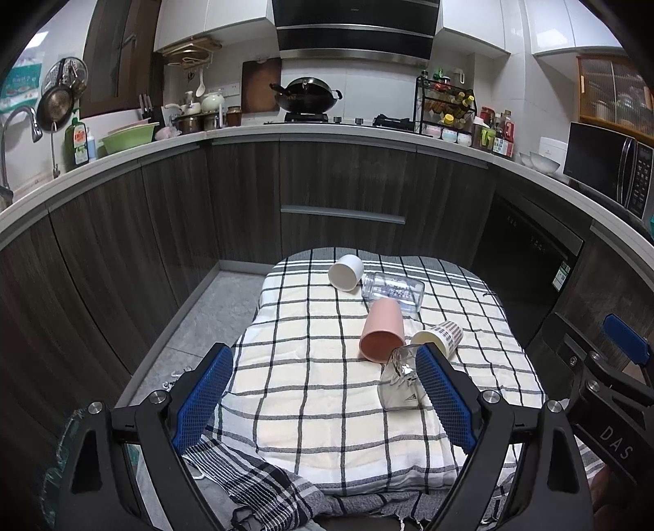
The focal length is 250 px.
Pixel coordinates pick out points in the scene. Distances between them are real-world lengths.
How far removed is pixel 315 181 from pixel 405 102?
866 millimetres

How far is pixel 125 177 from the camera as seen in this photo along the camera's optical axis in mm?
584

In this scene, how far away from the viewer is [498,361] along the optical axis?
389 millimetres

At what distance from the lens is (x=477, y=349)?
1.374 feet

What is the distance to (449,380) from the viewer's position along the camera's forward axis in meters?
0.082

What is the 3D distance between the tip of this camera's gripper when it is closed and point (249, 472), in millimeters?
184

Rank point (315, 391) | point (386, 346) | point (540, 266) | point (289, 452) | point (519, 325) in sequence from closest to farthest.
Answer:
point (289, 452) < point (315, 391) < point (386, 346) < point (540, 266) < point (519, 325)

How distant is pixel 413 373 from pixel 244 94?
177.9cm

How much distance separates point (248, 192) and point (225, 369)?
1178 millimetres

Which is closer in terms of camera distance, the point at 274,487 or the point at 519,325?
the point at 274,487

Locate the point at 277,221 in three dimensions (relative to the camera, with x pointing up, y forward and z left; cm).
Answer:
(27.9, 121.0, 23.1)

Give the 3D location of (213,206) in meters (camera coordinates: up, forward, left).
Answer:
(0.377, 1.201, 0.584)

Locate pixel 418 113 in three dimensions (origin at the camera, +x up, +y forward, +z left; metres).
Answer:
(0.992, 1.209, -0.570)

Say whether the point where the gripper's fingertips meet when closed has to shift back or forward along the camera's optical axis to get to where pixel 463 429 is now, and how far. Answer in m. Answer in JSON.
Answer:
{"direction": "back", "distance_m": 0.069}

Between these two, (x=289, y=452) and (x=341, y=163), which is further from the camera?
(x=341, y=163)

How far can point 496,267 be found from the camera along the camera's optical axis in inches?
36.03

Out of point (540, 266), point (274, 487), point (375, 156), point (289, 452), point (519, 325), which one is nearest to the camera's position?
point (274, 487)

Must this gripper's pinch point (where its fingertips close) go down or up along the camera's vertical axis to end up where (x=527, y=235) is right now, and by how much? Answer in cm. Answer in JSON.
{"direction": "up", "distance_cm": 18.6}

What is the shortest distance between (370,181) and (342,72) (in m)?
0.860

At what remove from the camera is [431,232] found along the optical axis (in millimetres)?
1134

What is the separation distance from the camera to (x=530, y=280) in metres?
0.662

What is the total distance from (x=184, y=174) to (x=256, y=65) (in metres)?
0.970

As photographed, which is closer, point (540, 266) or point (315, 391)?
point (315, 391)

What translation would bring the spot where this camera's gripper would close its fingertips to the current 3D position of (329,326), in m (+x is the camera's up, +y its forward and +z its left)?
(-0.057, 0.340, -0.011)

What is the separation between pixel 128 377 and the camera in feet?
2.233

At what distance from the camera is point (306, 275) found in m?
0.604

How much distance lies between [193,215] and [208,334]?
1.842 ft
